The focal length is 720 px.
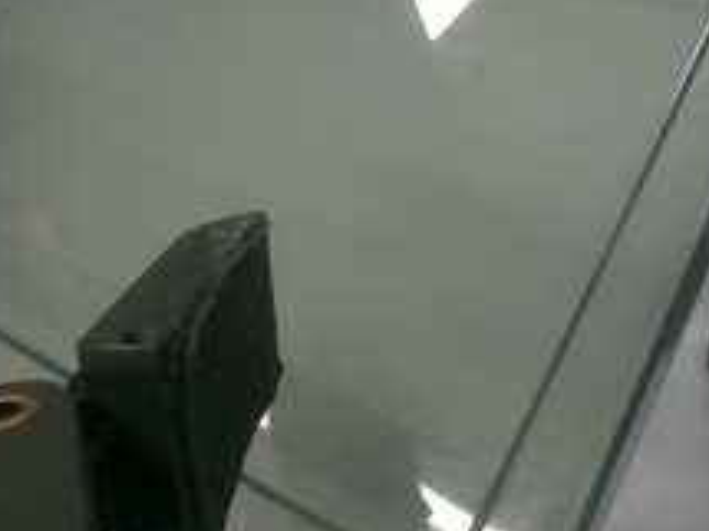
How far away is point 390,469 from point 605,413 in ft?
0.116

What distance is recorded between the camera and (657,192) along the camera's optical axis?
11.2 centimetres

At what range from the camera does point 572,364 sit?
0.109 meters

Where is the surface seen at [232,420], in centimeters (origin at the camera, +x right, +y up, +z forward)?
(-1.4, -1.8, 8.5)

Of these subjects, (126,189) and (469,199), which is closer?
(469,199)

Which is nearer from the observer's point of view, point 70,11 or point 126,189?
point 126,189

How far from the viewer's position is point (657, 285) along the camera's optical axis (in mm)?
96

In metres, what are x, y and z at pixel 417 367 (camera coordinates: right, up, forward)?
(0.011, -0.017, 0.120)

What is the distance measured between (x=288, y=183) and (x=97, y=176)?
50mm

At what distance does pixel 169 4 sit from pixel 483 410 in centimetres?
12.7

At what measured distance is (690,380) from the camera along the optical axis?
101 mm

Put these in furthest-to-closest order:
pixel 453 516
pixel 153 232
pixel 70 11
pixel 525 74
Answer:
1. pixel 70 11
2. pixel 153 232
3. pixel 525 74
4. pixel 453 516

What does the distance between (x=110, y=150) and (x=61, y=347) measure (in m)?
0.048

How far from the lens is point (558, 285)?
0.115m

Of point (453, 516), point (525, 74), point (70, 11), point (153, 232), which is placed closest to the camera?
point (453, 516)

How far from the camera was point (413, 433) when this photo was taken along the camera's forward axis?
11.6 centimetres

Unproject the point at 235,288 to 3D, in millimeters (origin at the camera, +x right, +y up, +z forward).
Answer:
(-14, -3, 88)

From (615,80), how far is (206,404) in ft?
0.294

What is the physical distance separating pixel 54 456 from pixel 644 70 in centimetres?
10.7

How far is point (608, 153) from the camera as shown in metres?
0.118

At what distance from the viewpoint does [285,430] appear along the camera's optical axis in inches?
4.68

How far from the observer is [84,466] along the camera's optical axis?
2.56 inches

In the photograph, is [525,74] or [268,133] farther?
[268,133]
